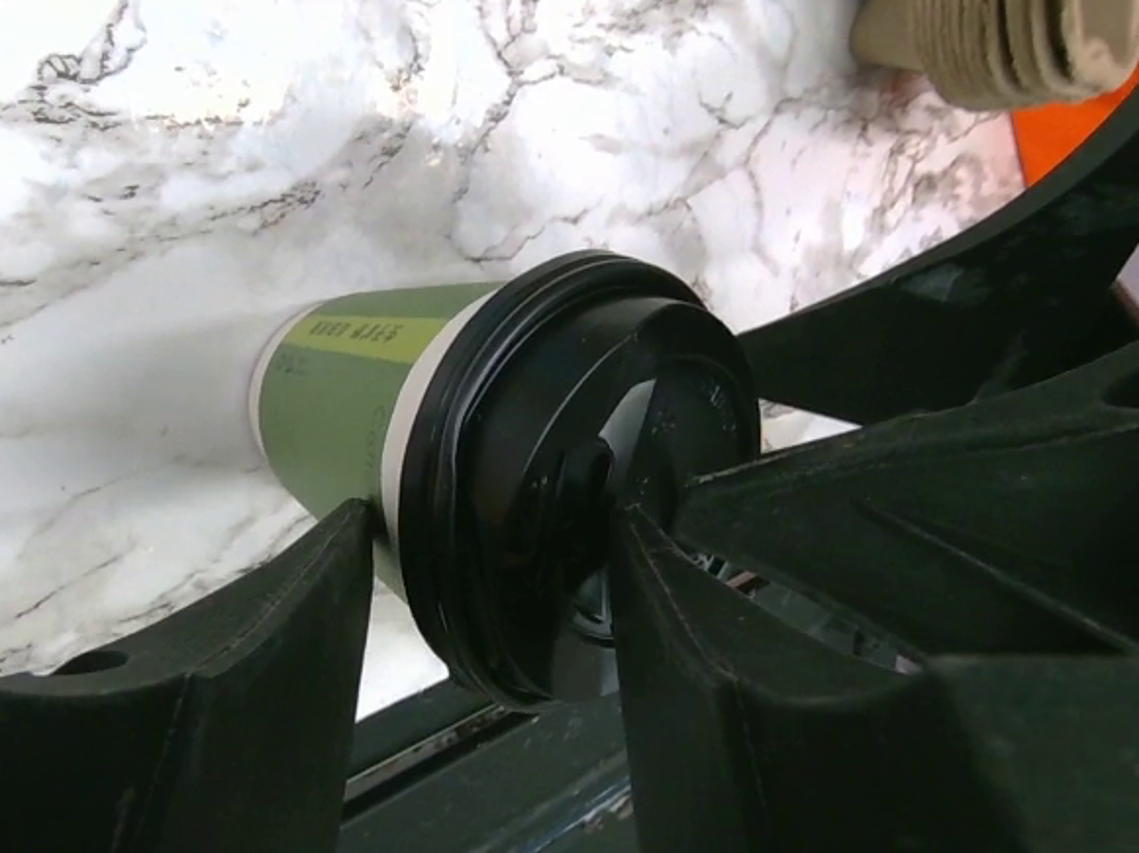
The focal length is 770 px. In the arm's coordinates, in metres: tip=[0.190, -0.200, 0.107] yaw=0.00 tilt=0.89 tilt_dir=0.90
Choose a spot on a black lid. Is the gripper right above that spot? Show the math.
Black lid: pixel (591, 389)
Going straight down, the gripper lands at: (491, 519)
Error right in the image ≈ 0.006 m
Error up in the image ≈ 0.028 m
Image right, in the arm's axes = (cos(yaw), sin(yaw)) = (cos(0.00), sin(0.00)) = (1.000, 0.000)
Image up, in the arm's axes = (-sin(yaw), cos(yaw)) = (0.000, 1.000)
Move = error right × image right + error up × image up = 0.006 × (1.000, 0.000) + 0.028 × (0.000, 1.000) = (0.006, 0.028) m
Goal = tip + move = (0.190, -0.200) + (0.006, 0.028) = (0.196, -0.172) m
Length of the move = √(0.006² + 0.028²) = 0.029 m
Lined up (within 0.02 m)? 0.029 ≥ 0.02, so no
